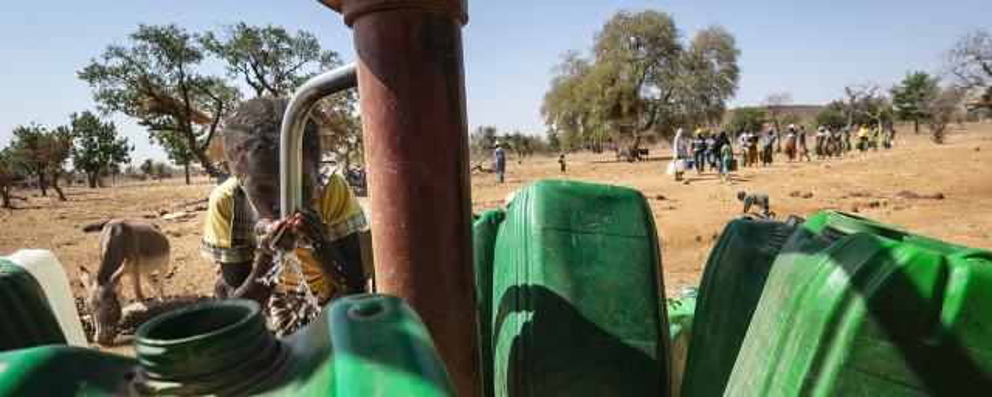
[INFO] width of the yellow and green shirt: 39 cm.
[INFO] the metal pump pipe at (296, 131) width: 4 cm.
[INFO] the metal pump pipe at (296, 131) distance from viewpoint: 114 cm.
